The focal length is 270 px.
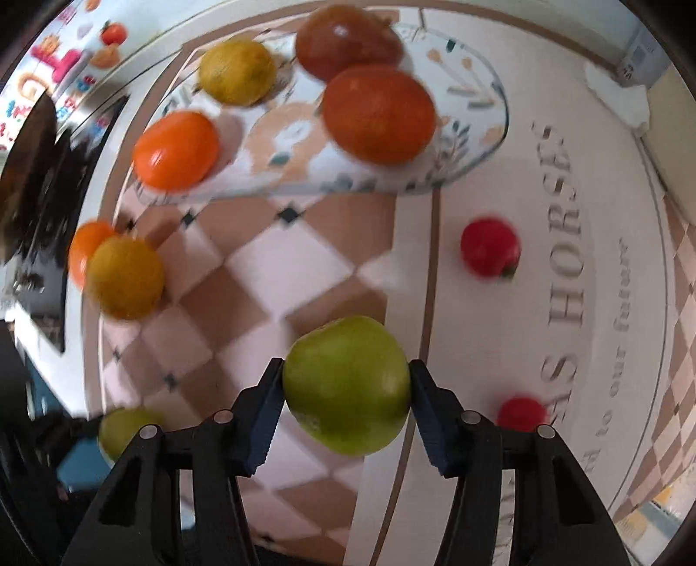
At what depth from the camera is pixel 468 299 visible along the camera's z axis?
131 mm

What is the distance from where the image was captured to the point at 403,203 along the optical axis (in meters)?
0.140

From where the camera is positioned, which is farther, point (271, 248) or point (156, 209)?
point (156, 209)

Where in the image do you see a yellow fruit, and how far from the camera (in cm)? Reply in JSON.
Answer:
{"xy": [237, 78], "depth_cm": 11.6}

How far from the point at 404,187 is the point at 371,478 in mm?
160

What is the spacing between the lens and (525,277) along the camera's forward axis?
0.413 feet

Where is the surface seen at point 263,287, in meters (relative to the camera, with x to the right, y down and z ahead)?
(-0.048, -0.005, 0.152)

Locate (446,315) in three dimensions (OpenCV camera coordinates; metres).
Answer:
(0.052, 0.010, 0.133)

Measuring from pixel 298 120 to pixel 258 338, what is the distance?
142mm

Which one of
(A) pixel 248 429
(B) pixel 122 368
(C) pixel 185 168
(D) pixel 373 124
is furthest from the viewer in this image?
(B) pixel 122 368

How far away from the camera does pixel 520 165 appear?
0.129 m

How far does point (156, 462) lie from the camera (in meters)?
0.044

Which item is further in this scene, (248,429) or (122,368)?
(122,368)

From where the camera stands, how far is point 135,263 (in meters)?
0.126

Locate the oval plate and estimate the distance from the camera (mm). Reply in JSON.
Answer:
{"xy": [474, 143], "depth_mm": 114}

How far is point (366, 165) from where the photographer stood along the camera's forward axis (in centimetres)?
13.0

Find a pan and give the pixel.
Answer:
(25, 161)

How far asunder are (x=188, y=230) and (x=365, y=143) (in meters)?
0.139

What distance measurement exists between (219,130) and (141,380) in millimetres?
211

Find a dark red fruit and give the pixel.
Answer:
(343, 44)

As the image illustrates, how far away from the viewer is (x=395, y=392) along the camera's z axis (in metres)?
0.083

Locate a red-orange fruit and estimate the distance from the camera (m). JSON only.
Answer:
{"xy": [378, 112], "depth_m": 0.091}
